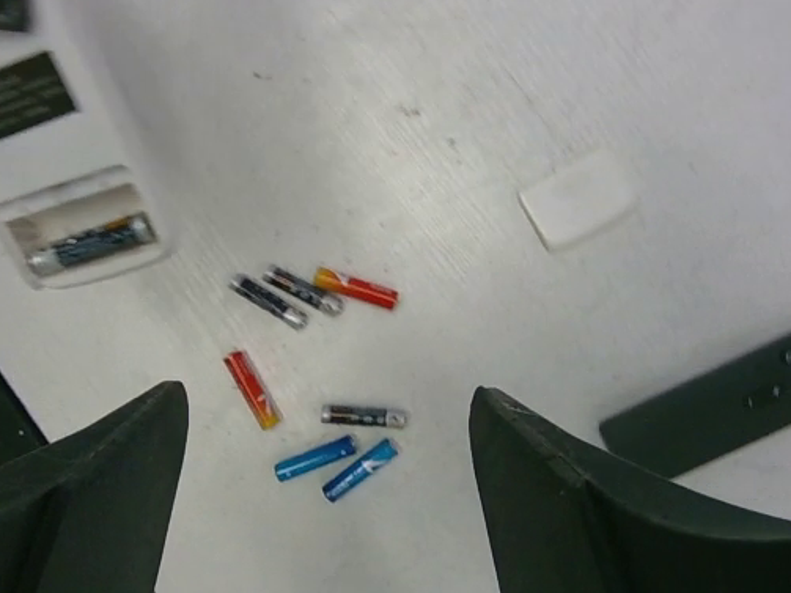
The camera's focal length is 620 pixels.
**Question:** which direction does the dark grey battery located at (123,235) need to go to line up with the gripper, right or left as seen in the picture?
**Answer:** Right

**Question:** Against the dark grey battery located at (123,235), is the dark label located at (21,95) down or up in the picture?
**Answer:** Up

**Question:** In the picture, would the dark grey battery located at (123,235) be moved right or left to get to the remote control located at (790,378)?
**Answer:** Right

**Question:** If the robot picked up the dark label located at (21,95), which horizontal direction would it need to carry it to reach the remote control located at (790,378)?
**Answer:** Right

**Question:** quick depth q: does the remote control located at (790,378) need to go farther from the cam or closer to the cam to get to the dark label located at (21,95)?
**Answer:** Closer

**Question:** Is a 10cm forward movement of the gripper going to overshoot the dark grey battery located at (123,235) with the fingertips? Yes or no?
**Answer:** Yes

